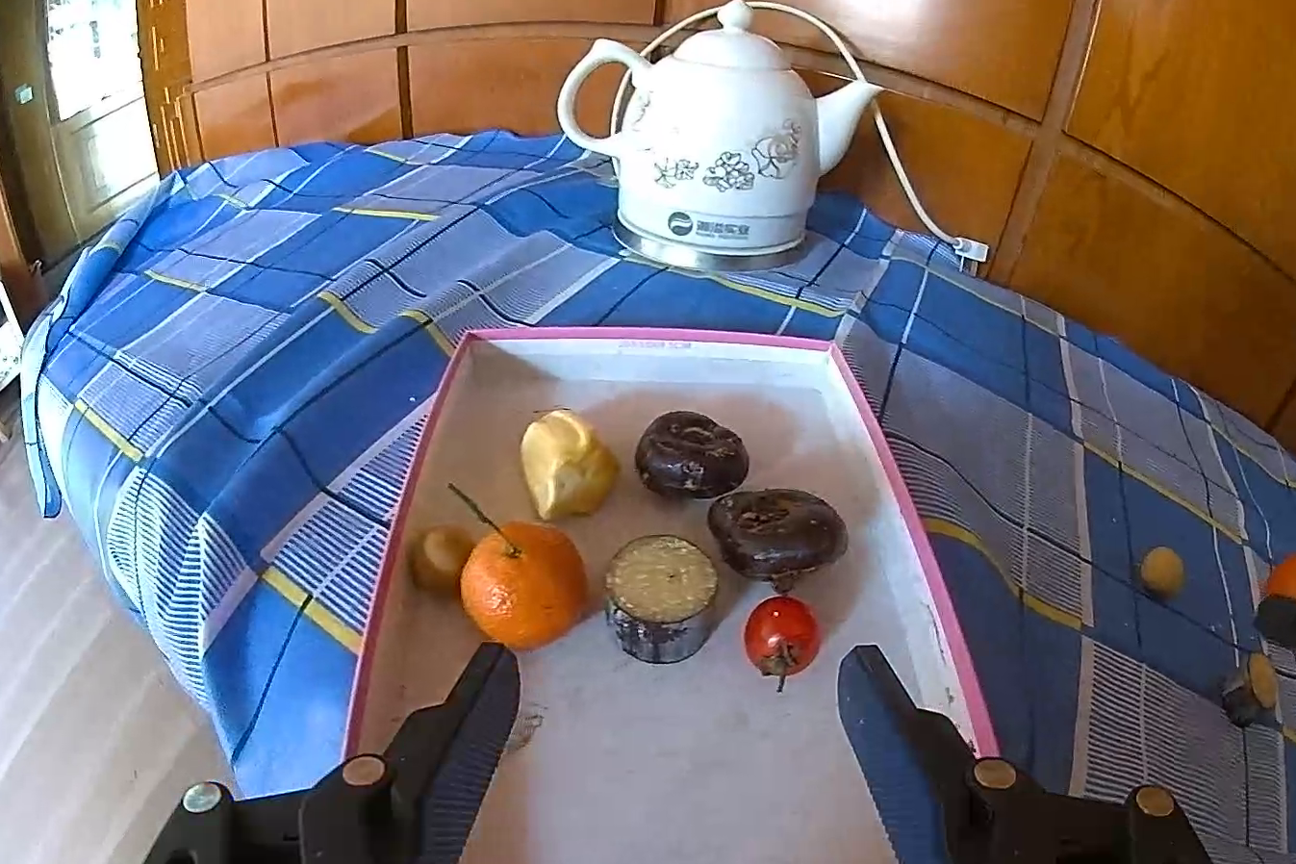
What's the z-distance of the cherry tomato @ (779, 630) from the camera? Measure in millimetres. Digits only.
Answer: 181
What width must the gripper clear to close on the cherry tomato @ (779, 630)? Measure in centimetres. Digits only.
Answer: 2.5
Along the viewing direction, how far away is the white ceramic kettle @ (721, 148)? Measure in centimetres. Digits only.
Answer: 33.5
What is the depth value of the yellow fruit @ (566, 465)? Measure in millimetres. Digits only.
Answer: 213
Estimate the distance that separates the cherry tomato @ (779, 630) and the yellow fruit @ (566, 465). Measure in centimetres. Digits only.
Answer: 9.6
